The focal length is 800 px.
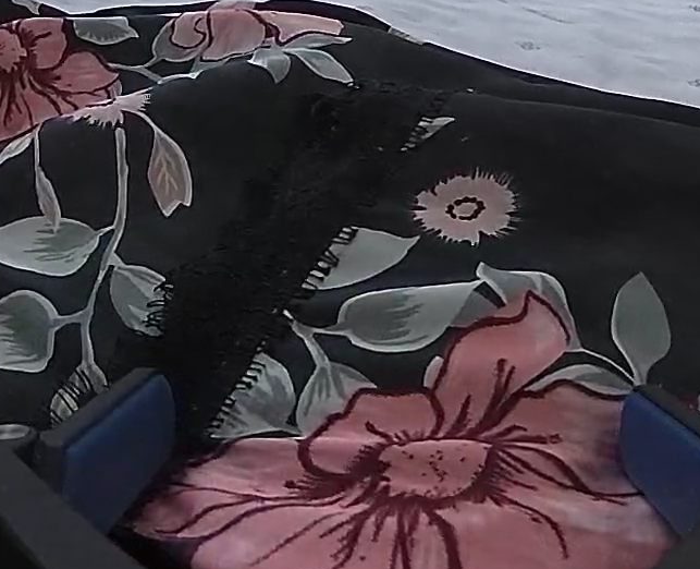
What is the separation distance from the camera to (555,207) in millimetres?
207

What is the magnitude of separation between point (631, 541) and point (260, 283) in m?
0.098

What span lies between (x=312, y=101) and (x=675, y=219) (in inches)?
4.27

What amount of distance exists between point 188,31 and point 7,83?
67 mm

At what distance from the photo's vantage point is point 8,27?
0.271 m

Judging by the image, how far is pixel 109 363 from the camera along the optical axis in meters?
0.158

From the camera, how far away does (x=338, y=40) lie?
0.850 feet

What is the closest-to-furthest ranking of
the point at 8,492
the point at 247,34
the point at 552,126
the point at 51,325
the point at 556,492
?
the point at 8,492, the point at 556,492, the point at 51,325, the point at 552,126, the point at 247,34

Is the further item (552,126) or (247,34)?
(247,34)

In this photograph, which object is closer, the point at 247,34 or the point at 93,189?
the point at 93,189

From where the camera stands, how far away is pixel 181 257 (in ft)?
0.621

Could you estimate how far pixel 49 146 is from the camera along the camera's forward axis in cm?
20.5

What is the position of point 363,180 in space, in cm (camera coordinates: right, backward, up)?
(0.3, -21.3, 2.7)

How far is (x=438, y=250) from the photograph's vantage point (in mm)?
194

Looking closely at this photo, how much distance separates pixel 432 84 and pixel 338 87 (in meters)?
0.033

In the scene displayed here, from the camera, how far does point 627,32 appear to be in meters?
0.397

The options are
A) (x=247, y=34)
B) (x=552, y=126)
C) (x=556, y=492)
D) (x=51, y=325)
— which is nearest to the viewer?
(x=556, y=492)

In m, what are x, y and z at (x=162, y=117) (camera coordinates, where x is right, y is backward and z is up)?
(-0.053, -0.221, 0.046)

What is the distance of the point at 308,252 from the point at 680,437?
0.347 feet

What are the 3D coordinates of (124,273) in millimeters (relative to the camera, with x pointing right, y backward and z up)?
(-52, -183, 2)

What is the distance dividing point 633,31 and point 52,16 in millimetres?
294

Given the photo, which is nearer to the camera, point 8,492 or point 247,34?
point 8,492

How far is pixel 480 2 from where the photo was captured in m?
0.422
